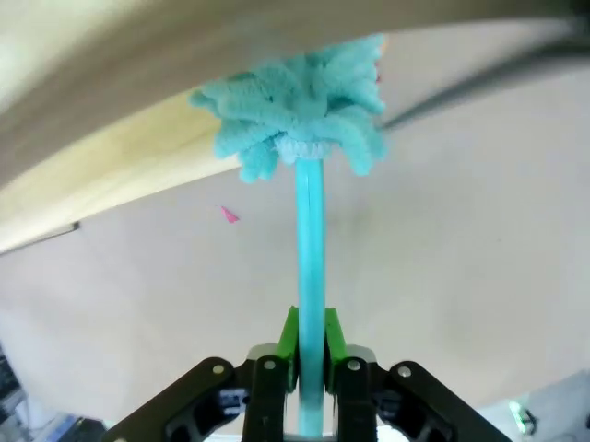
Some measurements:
- the spot at 183,298 vs the spot at 239,381 nearer: spot at 239,381
- the spot at 444,221 vs the spot at 104,312 nearer: spot at 444,221
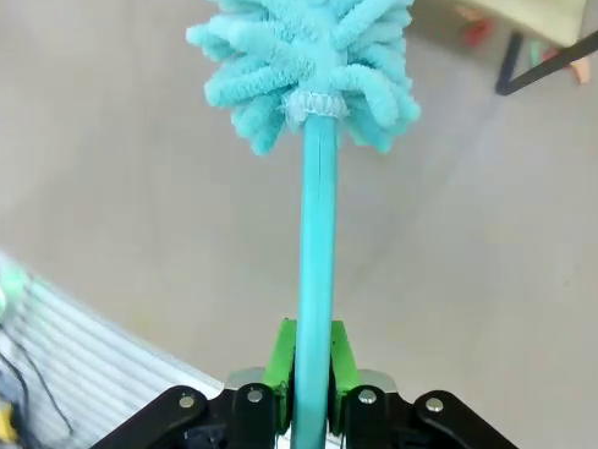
- the spot at 192,76 vs the spot at 532,187 nearer: spot at 532,187
- the spot at 141,445 vs the spot at 405,206 nearer: spot at 141,445
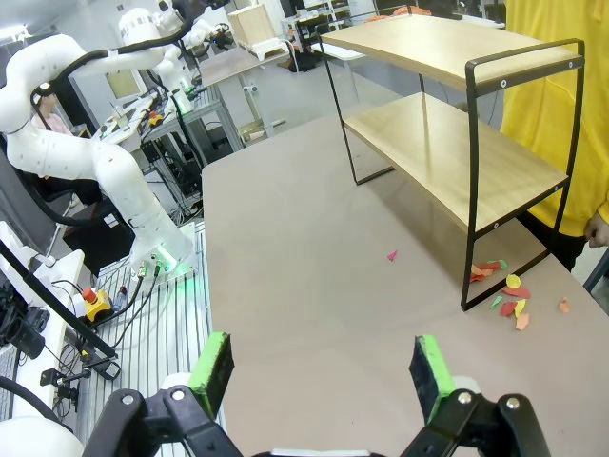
- the spot at 348,348 vs the spot at 137,287 nearer: spot at 348,348
- the spot at 297,290 vs the spot at 336,123 nearer: spot at 297,290
